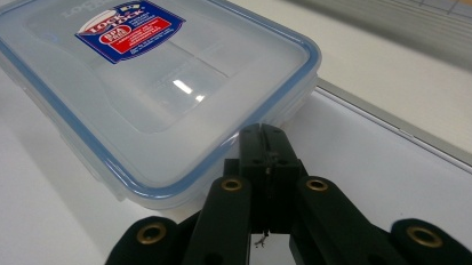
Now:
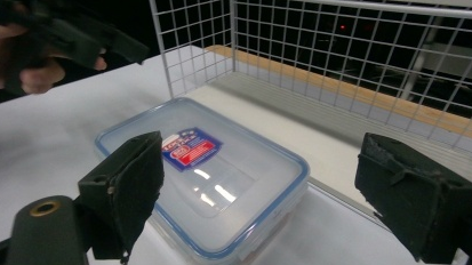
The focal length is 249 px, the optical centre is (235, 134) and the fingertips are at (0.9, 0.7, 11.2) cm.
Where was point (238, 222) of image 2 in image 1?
[204, 137]
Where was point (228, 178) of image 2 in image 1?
[189, 72]
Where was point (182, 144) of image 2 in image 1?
[119, 23]
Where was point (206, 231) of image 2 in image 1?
[149, 154]
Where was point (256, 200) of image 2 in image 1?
[234, 103]
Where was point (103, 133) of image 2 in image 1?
out of view
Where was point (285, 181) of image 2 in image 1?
[281, 73]
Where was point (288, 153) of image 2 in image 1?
[287, 33]
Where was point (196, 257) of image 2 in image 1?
[131, 196]
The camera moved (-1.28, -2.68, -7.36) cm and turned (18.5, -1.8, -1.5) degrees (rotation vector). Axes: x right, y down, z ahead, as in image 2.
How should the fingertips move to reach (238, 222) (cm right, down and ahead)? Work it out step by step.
Match in image 1: (204, 137)
Lens distortion: small
With the camera's turn undone = (204, 137) rotated by (-18.5, 1.8, 1.5) degrees = (209, 220)
Shift in x = 209 − 238 = -29 px
Pixels from centre = 209 − 235 = -26 px
Depth = (focal length × move right − pixels from centre × move ahead) ÷ shift = (249 × (-1.28) − (-26) × (-7.36)) ÷ (-29) = (-318.72 − 191.36) ÷ (-29) = -510.08 ÷ (-29) = 17.6 cm
Right of the camera = (x − centre x) × depth ÷ focal length = (238 − 235) × 17.6 ÷ 249 = 0.2 cm
Down from the camera = (y − centre y) × depth ÷ focal length = (222 − 134) × 17.6 ÷ 249 = 6.2 cm
From the fingertips = (right, down, depth) − fingertips = (0.2, 6.2, 17.6) − (0.9, 0.7, 11.2) = (-0.7, 5.5, 6.4) cm
Between the fingers? no
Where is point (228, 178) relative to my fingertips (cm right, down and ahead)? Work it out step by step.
Match in image 1: (189, 72)
Lens distortion: small
With the camera's turn undone = (189, 72) rotated by (-18.5, 1.8, 1.5) degrees = (199, 153)
Shift in x = 199 − 228 = -29 px
Pixels from centre = 199 − 235 = -36 px
Depth = (focal length × move right − pixels from centre × move ahead) ÷ shift = (249 × (-1.28) − (-36) × (-7.36)) ÷ (-29) = (-318.72 − 264.96) ÷ (-29) = -583.68 ÷ (-29) = 20.1 cm
Right of the camera = (x − centre x) × depth ÷ focal length = (228 − 235) × 20.1 ÷ 249 = -0.6 cm
Down from the camera = (y − centre y) × depth ÷ focal length = (178 − 134) × 20.1 ÷ 249 = 3.6 cm
From the fingertips = (right, down, depth) − fingertips = (-0.6, 3.6, 20.1) − (0.9, 0.7, 11.2) = (-1.5, 2.9, 8.9) cm
Between the fingers? no
